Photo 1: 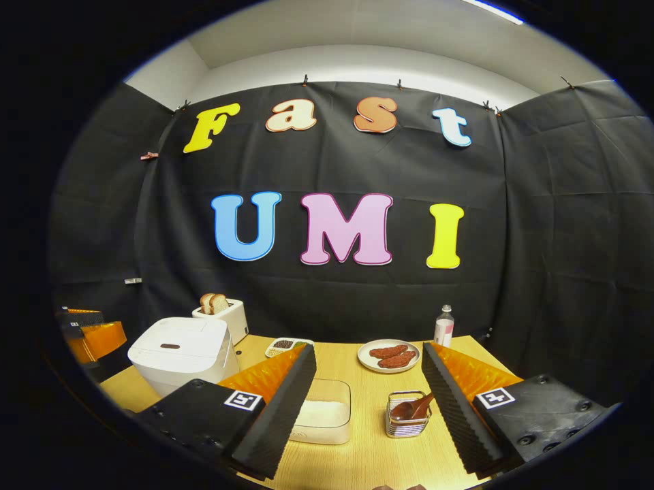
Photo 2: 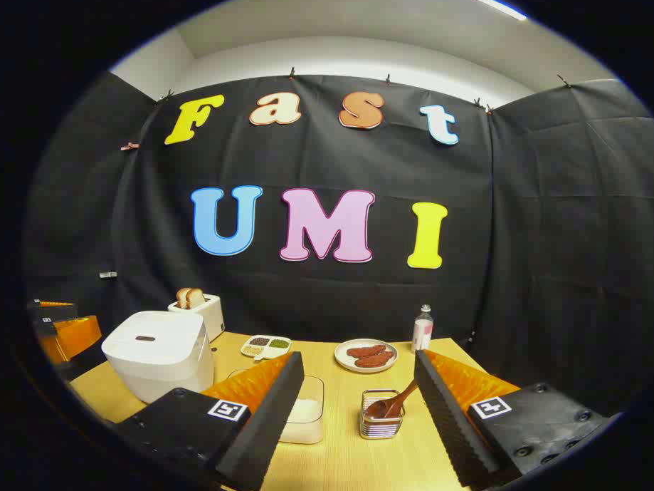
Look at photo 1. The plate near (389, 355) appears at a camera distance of 59 centimeters.
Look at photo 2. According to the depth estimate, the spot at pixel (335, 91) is 86 centimeters from the camera.
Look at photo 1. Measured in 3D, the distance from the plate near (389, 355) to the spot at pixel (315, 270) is 44 centimeters.
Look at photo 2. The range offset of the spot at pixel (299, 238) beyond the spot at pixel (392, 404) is 56 centimeters.
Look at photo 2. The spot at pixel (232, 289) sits 86 centimeters from the camera.
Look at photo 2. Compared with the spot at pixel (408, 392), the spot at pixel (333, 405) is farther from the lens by 9 centimeters.
